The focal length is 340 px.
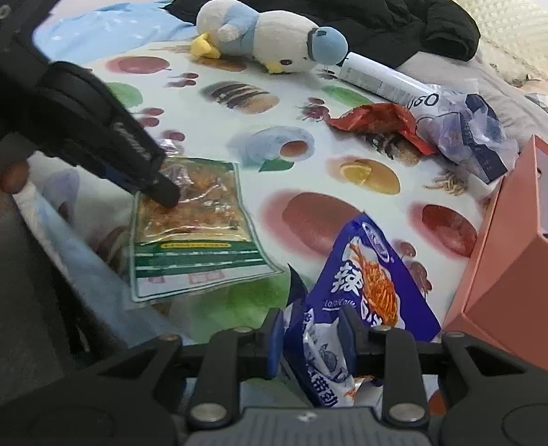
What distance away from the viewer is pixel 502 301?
0.19 meters

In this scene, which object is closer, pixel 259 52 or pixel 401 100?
pixel 259 52

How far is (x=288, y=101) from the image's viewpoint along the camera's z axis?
46.9 centimetres

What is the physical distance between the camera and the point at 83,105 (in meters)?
0.12

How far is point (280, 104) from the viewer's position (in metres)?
0.46

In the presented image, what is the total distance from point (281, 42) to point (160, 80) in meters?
0.20

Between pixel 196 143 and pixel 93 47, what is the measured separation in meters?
0.38

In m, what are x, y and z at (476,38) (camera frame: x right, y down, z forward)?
(0.504, -0.486, 0.658)

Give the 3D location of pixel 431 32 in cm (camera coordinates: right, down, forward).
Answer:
(36.1, -46.1, 65.0)

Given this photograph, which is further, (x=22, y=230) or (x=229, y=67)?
(x=229, y=67)

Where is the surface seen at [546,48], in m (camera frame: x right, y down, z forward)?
(1.422, -0.974, 1.183)

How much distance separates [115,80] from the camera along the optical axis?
410 millimetres

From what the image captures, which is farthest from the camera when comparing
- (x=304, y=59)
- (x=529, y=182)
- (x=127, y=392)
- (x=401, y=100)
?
(x=401, y=100)

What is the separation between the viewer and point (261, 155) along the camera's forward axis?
13.97 inches

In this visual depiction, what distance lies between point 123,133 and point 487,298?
0.780 ft

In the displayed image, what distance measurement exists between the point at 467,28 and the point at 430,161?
0.51 m

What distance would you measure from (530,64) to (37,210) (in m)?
2.07

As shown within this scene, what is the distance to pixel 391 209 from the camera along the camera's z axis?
341mm

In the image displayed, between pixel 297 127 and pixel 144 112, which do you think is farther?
pixel 297 127

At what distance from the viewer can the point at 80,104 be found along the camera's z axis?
119mm

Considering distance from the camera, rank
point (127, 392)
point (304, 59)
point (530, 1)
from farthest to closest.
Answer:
point (530, 1), point (304, 59), point (127, 392)

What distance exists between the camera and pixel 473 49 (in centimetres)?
62.8

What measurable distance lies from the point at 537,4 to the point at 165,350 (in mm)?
2187
